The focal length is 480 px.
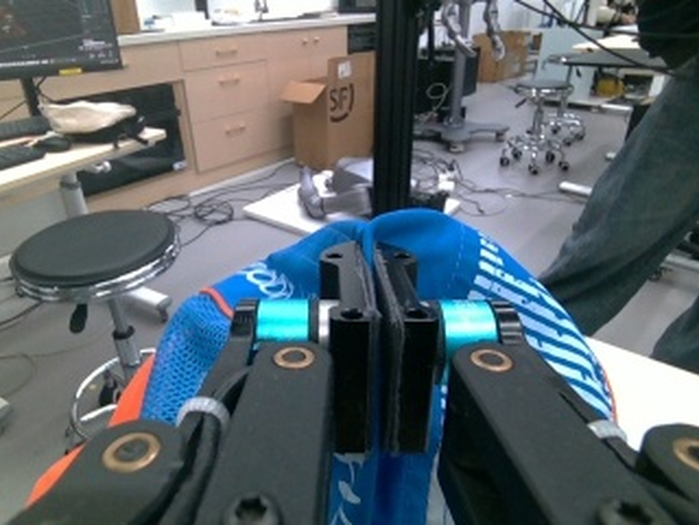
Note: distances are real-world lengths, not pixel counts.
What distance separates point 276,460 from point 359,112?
10.059ft

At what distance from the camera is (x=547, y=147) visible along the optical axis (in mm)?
3153

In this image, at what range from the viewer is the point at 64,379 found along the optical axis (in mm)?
1355

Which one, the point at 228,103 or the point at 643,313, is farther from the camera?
the point at 228,103

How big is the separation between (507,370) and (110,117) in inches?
56.89

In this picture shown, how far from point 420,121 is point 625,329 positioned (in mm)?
2391

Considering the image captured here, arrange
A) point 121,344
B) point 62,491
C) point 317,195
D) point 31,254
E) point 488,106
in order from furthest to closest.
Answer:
point 488,106 → point 317,195 → point 121,344 → point 31,254 → point 62,491

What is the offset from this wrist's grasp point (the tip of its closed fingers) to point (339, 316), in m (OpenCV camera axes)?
(-0.004, 0.002, -0.029)

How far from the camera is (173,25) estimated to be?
2434 mm

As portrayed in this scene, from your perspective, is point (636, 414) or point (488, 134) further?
point (488, 134)

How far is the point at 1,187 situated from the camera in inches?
39.52

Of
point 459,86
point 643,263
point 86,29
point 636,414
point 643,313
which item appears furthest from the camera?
point 459,86

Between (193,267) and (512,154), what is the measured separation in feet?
7.39

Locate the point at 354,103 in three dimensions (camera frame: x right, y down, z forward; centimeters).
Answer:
(2.9, -97.1, 291.1)

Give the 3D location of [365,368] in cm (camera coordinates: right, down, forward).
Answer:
(0.3, 1.9, 8.5)

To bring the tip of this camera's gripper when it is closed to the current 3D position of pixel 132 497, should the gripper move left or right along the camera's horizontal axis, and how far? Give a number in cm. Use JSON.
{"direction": "left", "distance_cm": 2.5}

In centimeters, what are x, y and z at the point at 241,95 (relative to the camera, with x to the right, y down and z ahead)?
(-63.6, -97.9, 273.5)

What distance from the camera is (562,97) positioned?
9.947ft

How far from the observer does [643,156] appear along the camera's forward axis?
1081 mm

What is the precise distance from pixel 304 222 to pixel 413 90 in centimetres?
108.7

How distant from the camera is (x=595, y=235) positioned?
1207 millimetres

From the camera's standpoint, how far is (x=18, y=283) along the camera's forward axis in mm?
824

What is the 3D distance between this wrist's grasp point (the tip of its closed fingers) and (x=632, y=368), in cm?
51.0

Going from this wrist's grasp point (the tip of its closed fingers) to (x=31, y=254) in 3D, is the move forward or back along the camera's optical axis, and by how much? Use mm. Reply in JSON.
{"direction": "forward", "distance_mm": 750}

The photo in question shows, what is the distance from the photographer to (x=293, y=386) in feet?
0.21

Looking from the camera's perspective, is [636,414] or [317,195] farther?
[317,195]

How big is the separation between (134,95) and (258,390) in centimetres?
256.4
